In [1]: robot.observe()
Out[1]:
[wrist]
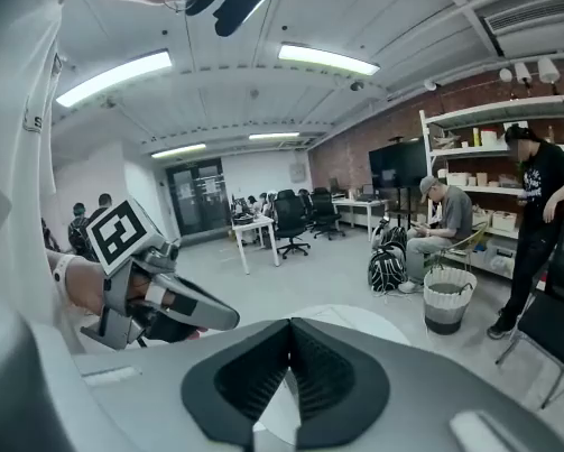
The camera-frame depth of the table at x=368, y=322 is 1.7 feet.
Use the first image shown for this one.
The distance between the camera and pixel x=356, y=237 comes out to 11.4 feet.
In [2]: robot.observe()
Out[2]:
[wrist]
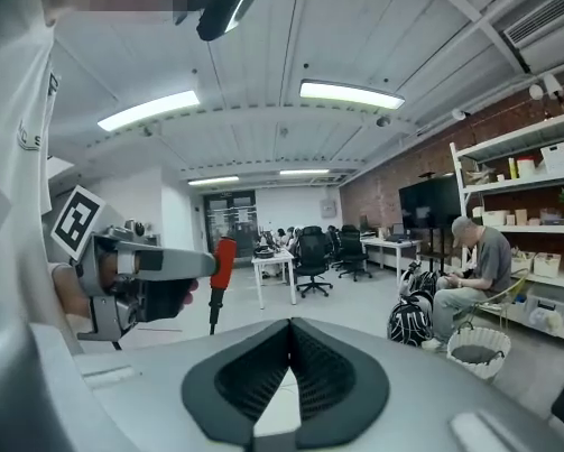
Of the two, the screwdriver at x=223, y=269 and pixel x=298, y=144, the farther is pixel x=298, y=144.
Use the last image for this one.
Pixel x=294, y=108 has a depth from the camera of 7.2 feet.
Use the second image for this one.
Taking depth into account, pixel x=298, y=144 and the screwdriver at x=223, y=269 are 12.1 feet apart.
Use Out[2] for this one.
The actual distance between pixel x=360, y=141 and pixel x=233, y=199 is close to 13.0 feet.
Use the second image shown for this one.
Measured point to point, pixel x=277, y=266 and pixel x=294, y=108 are 11.1 feet apart.
